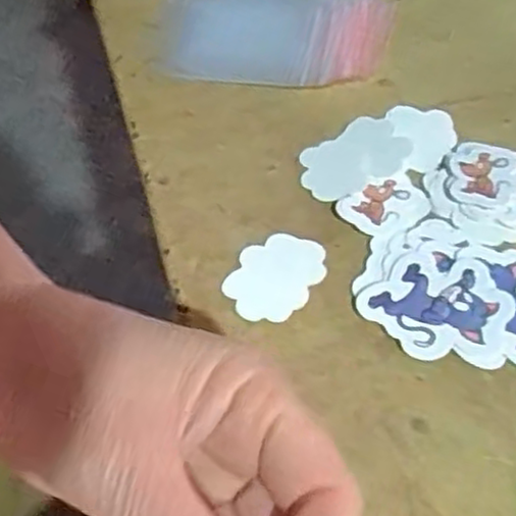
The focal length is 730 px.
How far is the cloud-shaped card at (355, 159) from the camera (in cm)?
37.1
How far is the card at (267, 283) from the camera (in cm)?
33.5
